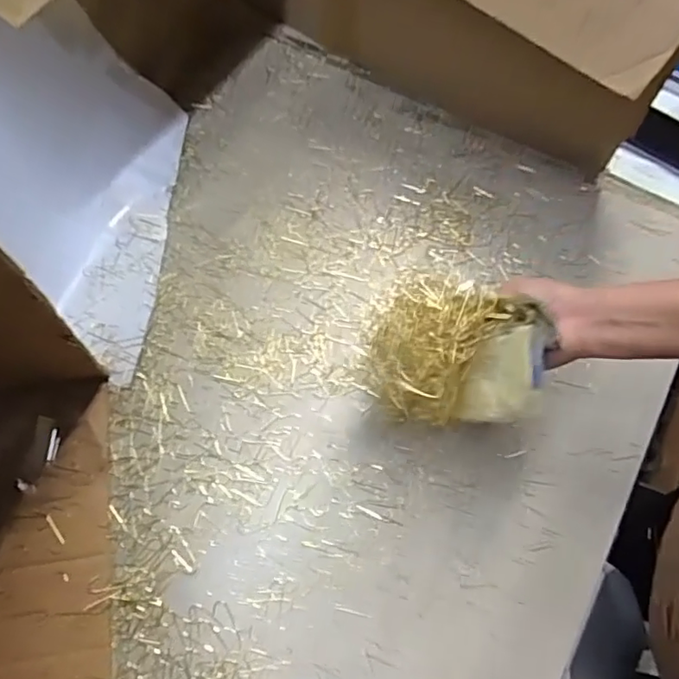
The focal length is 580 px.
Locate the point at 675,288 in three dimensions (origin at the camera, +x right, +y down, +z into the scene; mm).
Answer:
(260, -38, 445)

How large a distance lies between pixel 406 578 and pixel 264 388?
0.230 meters

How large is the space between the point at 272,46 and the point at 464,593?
70.6cm

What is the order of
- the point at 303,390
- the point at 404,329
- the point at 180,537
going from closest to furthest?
the point at 404,329 → the point at 180,537 → the point at 303,390

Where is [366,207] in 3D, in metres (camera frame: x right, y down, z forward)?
(0.033, -0.153, 0.695)

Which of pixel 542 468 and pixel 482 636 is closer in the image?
pixel 482 636

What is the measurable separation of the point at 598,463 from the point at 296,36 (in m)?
0.667

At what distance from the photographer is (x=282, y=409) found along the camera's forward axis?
0.578m

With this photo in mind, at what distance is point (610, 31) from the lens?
50.6cm

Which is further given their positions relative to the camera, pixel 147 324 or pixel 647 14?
pixel 147 324

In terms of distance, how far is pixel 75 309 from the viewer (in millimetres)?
626

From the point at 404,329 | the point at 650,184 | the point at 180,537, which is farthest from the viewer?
the point at 650,184

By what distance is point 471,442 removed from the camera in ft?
1.859

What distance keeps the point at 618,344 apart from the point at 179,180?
51.7 centimetres

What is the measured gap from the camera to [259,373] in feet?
1.951

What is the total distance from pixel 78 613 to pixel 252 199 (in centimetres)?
46.7

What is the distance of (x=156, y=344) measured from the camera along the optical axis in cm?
60.7

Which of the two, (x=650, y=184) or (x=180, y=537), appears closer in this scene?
(x=180, y=537)

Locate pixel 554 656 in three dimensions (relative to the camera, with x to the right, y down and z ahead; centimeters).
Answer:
(18.9, 27.9, 48.2)

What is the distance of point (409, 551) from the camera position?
522 mm

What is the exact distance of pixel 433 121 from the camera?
75.3 cm

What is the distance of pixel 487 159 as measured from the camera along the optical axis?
2.427 feet

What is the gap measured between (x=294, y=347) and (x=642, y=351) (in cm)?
32.8
